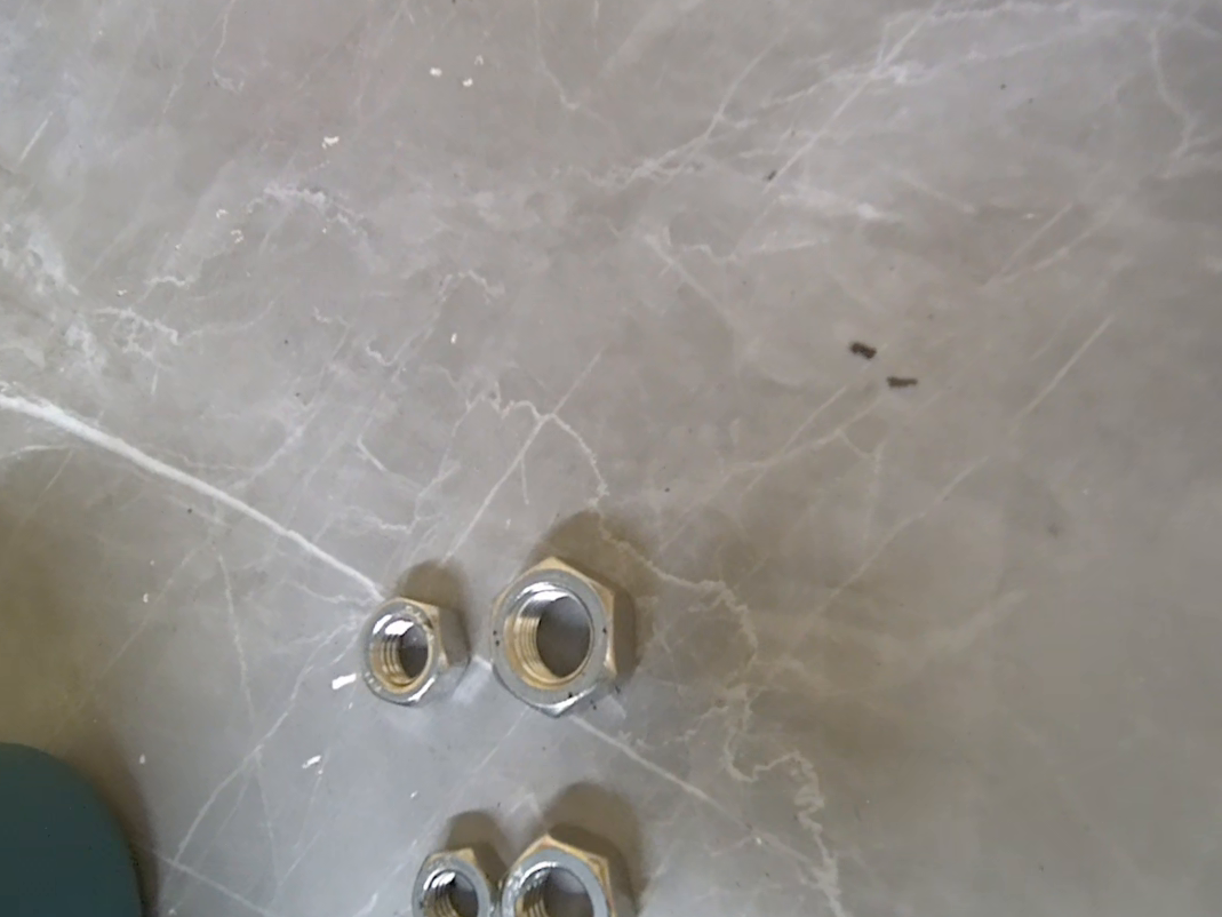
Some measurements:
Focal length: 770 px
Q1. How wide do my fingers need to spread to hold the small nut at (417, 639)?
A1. 2.2 centimeters

